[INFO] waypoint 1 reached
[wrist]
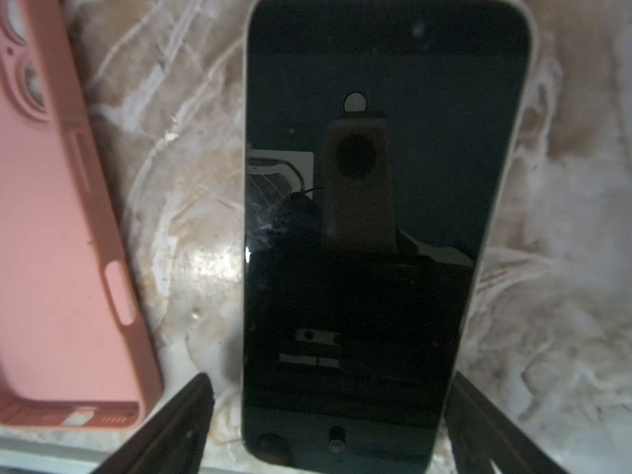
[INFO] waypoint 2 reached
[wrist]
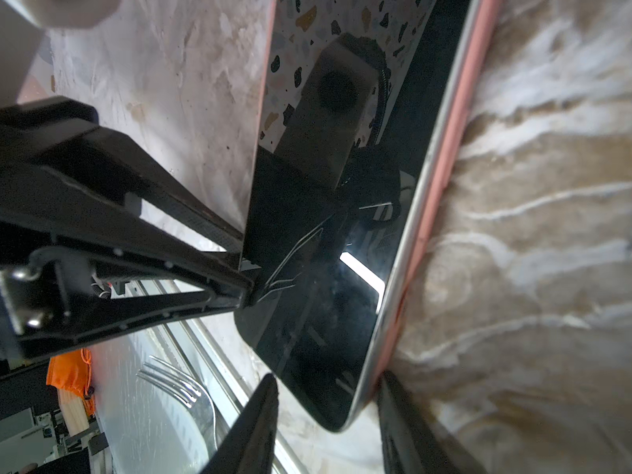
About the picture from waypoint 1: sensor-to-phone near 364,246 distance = 7.5 centimetres
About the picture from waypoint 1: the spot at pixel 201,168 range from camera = 8.8 centimetres
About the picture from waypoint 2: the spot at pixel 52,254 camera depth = 8.4 centimetres
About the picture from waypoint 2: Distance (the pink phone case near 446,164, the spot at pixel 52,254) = 11.7 centimetres
